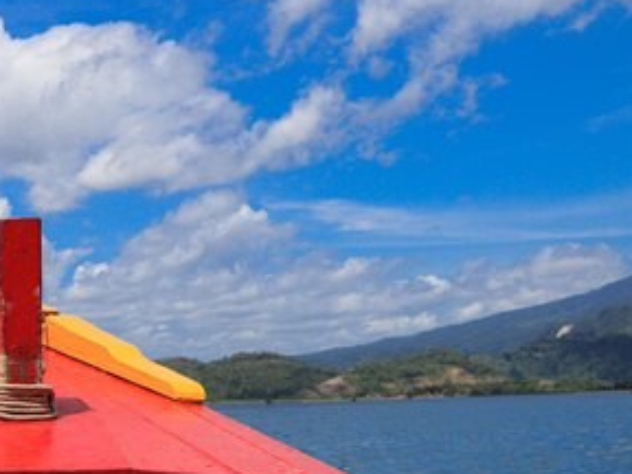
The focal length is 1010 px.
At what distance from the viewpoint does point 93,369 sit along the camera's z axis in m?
6.32

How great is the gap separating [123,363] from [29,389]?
1.87 meters

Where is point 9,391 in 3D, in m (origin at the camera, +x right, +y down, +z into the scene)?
(-1.28, 0.65, 4.17)

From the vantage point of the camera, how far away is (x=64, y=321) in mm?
6878

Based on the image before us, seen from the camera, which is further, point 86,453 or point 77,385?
point 77,385

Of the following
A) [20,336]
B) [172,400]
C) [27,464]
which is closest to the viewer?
[27,464]

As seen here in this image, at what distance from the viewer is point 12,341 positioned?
13.5ft

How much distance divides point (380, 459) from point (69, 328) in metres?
46.0

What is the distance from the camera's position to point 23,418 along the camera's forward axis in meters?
4.19

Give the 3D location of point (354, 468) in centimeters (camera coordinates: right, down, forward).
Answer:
(166, 1028, 4503)

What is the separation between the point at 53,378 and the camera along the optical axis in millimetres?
5795

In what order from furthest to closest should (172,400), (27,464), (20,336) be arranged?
(172,400) → (20,336) → (27,464)

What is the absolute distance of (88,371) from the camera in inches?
245

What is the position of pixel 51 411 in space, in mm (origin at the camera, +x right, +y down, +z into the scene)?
(-1144, 756, 4312)

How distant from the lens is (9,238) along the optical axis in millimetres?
3981

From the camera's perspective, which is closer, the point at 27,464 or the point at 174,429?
the point at 27,464

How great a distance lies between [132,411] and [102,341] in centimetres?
155

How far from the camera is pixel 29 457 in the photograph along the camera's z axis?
3.57m

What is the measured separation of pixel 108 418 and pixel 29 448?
0.87 metres

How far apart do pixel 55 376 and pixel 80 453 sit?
227cm

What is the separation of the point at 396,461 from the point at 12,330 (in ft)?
153

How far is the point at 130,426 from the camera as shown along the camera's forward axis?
14.6ft
